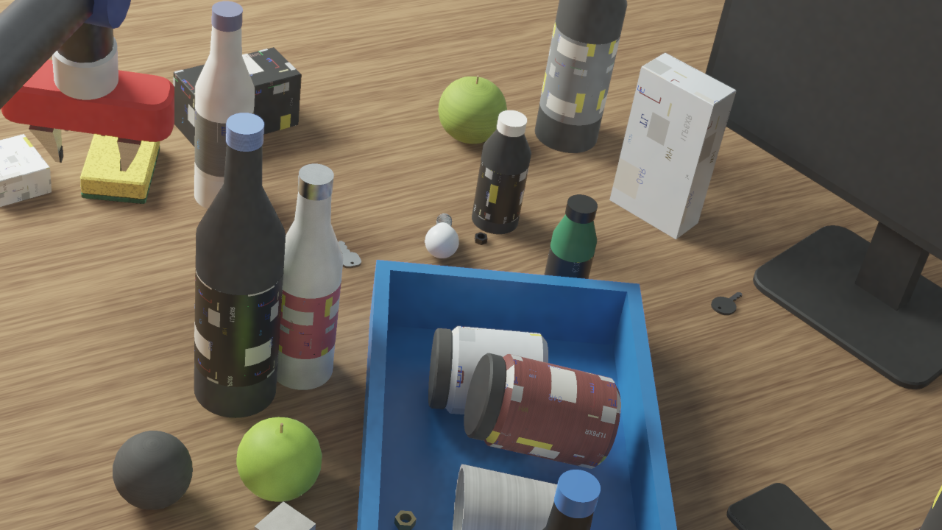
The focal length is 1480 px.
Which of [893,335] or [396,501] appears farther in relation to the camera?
[893,335]

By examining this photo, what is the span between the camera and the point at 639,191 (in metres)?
1.645

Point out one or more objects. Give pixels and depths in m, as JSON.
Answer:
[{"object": "bulb", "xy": [442, 238], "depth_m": 1.539}, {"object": "nut", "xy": [480, 238], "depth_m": 1.586}]

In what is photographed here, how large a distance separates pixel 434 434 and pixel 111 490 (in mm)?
293

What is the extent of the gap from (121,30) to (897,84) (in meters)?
0.933

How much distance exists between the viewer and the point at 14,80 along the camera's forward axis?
1.112 m

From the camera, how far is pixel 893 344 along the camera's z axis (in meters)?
1.536

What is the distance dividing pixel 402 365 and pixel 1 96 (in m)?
0.490

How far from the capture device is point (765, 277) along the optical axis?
159.3 centimetres

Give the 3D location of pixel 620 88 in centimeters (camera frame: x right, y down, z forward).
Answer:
(18.9, -22.3, 186.7)

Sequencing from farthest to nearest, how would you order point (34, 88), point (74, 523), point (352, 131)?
point (352, 131)
point (34, 88)
point (74, 523)

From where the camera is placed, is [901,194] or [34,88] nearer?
[34,88]

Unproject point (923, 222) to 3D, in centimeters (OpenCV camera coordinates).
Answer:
(46.0, -4.3, 149.8)

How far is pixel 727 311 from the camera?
5.092 feet

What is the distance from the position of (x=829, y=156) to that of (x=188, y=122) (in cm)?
70.1

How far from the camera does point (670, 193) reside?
1.617m

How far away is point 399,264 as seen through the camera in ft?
4.691

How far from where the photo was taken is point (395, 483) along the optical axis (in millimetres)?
1310
